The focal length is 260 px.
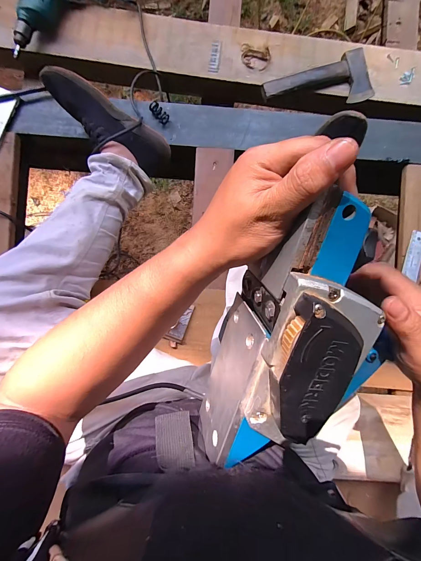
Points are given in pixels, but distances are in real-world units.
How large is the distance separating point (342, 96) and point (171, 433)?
825 millimetres

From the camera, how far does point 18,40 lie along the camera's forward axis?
0.628 meters

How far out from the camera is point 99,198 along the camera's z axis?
0.484 metres

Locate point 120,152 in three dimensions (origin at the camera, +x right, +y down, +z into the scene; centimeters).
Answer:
(-18.3, -26.2, 53.1)

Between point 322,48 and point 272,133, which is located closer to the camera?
point 272,133

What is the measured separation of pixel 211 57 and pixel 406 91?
0.508 m

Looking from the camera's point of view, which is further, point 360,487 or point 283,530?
point 360,487

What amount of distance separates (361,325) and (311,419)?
7.7 centimetres

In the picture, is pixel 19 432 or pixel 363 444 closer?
pixel 19 432

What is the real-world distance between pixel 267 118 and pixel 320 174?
1.880 ft

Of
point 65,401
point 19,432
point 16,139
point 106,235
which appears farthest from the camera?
point 16,139

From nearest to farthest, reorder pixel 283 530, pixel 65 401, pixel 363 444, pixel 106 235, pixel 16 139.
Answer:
pixel 283 530, pixel 65 401, pixel 106 235, pixel 363 444, pixel 16 139

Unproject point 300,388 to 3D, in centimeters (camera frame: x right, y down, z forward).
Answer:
(6.0, 7.2, 17.3)

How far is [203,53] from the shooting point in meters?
0.663

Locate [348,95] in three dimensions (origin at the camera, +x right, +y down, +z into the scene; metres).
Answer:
(0.349, -0.467, 0.655)

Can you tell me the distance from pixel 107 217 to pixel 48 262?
13.2cm

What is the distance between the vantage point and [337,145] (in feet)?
0.454

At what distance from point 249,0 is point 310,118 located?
1684 millimetres

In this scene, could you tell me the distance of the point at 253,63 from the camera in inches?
26.16

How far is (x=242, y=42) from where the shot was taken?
670 millimetres

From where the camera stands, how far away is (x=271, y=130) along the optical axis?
23.74 inches

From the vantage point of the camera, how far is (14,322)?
1.198ft

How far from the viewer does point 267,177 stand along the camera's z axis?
169mm
